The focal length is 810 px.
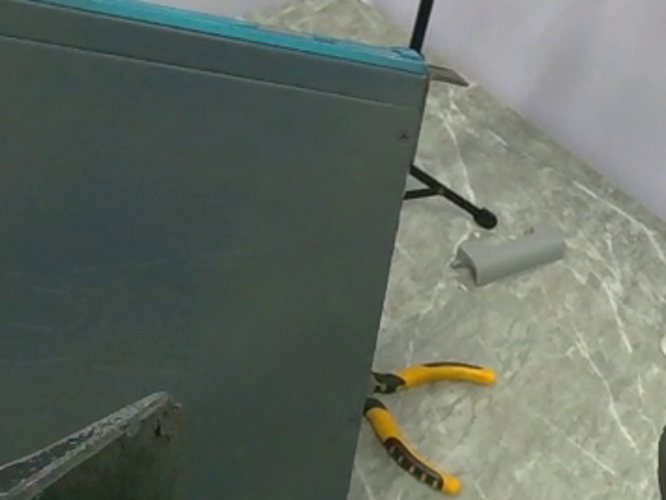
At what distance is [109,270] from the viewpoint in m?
0.404

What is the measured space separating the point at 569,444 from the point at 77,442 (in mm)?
533

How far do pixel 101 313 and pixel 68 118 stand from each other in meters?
0.095

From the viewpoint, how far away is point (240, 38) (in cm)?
36.5

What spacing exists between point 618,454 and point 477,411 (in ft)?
0.379

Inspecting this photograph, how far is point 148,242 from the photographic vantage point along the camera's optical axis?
0.400m

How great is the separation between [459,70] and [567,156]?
0.654 ft

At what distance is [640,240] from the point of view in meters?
0.782

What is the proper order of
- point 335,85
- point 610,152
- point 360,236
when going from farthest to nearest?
1. point 610,152
2. point 360,236
3. point 335,85

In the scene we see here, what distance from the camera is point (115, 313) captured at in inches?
16.27

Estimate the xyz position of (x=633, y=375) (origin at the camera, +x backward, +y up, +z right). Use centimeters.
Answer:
(-65.2, -10.6, 25.5)

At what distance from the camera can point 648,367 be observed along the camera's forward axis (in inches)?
26.03

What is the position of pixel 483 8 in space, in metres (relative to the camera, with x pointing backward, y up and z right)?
(-0.933, 0.275, 0.176)

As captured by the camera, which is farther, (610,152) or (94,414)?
(610,152)

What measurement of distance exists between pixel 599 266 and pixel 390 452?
30.9 cm

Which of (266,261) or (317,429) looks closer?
(266,261)

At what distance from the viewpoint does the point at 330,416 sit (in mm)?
445

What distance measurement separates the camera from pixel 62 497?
10.5 centimetres

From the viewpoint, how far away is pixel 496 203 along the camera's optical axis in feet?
2.573

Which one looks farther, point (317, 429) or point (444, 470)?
point (444, 470)

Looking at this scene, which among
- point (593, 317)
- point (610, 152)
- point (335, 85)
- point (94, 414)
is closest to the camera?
point (335, 85)

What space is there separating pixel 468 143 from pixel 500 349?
275 millimetres

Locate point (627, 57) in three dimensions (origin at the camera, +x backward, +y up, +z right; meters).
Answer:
(-0.819, 0.200, 0.307)
